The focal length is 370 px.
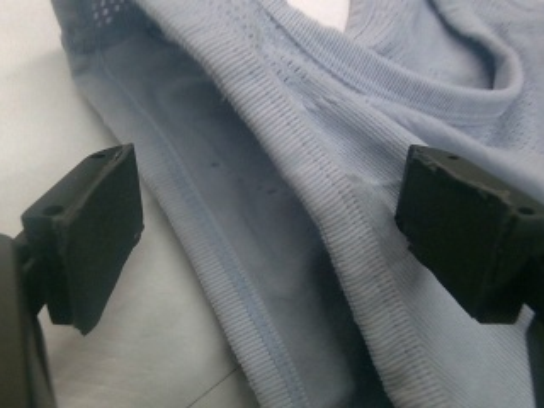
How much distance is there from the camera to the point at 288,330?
0.102 m

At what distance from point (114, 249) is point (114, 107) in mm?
49

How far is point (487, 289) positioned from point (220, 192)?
0.071m

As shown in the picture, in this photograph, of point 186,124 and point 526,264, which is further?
point 186,124

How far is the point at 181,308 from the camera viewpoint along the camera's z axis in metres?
0.110

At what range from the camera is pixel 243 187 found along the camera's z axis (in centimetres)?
11.3

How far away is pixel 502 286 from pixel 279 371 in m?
0.056

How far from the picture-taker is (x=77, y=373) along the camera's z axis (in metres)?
0.095

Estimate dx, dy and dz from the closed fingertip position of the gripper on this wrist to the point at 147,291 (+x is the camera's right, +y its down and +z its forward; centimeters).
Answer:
(-3.4, 3.1, 0.1)

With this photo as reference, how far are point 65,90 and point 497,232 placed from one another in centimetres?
13.0

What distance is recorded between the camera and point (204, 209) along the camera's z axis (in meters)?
0.108

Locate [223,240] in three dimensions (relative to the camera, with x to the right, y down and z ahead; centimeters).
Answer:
(-1.4, 1.0, 10.5)

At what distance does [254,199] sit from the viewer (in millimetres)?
112

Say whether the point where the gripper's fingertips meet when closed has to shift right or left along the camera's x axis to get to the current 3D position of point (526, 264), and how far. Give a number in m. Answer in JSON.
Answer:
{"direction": "right", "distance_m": 0.055}

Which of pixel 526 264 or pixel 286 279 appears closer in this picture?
pixel 526 264

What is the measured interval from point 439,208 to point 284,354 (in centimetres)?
5.5

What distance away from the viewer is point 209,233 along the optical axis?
0.346 feet

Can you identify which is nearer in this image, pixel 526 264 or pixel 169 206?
pixel 526 264

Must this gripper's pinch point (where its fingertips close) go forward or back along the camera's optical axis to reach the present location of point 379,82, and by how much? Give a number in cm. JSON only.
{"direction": "forward", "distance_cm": 3.9}

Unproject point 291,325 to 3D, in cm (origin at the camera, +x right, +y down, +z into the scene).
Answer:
(0.5, 3.4, 10.2)

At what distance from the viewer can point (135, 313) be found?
0.105 meters

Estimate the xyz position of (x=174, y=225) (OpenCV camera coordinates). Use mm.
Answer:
(-29, 6, 106)

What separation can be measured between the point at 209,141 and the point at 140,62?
0.114 feet

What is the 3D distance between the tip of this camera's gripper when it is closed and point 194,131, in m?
0.029

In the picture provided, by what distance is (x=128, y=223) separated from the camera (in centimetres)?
9.4
